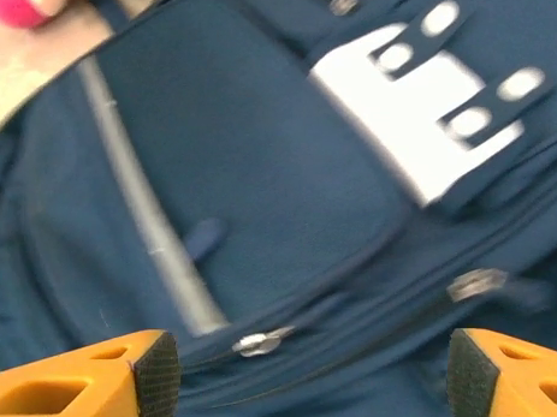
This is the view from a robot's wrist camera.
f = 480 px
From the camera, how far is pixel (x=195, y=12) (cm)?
approximately 31.5cm

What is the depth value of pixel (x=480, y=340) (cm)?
approximately 8.3cm

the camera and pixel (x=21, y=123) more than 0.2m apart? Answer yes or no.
yes

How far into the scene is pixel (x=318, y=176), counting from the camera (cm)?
approximately 22.1cm

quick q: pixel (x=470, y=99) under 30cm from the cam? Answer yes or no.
yes

